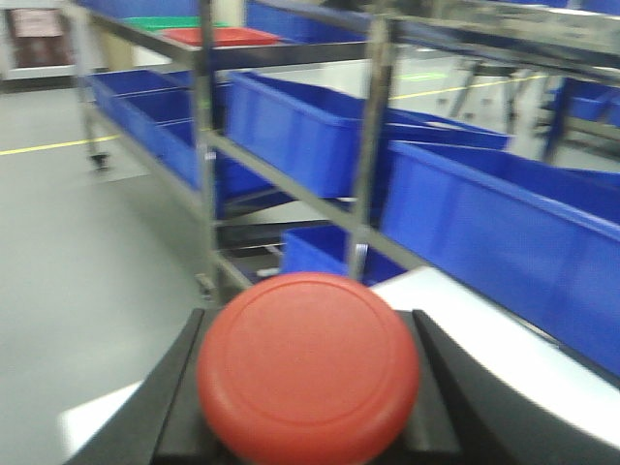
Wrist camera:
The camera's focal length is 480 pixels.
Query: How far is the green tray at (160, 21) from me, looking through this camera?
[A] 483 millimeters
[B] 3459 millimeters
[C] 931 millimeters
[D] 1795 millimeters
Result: [D] 1795 millimeters
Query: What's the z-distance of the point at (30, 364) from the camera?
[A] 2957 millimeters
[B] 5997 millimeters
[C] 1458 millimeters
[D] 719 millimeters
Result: [C] 1458 millimeters
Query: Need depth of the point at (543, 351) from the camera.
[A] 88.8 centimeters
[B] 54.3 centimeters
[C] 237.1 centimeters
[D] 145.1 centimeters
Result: [B] 54.3 centimeters
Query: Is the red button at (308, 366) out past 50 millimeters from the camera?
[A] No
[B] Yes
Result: [B] Yes
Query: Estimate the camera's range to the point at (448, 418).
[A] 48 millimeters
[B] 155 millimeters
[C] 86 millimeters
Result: [C] 86 millimeters
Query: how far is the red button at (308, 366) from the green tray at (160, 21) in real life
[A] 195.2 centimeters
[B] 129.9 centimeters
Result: [A] 195.2 centimeters
